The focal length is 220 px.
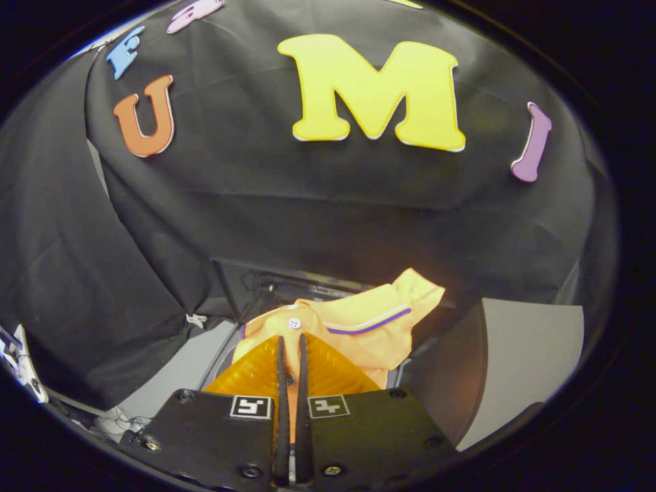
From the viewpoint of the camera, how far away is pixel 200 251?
2.541 ft

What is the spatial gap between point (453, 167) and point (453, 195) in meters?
0.08

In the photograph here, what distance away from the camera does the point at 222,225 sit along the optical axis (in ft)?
2.14

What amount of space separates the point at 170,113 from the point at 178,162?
0.596 feet

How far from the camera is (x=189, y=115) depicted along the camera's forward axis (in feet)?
1.25

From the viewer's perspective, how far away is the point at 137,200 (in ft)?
1.94

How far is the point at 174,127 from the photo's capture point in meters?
0.40

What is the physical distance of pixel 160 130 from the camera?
0.40 meters

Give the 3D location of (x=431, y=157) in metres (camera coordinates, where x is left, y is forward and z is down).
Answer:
(-0.228, 0.395, -0.213)

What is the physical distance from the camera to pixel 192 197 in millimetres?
579

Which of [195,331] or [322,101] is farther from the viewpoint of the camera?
[195,331]

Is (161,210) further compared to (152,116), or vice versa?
(161,210)

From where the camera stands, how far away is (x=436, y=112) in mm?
311

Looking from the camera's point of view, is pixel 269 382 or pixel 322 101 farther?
pixel 322 101

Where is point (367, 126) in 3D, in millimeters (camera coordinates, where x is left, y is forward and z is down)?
(-88, 372, -269)

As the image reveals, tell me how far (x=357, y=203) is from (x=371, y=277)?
312 mm

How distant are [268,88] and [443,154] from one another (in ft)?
1.30
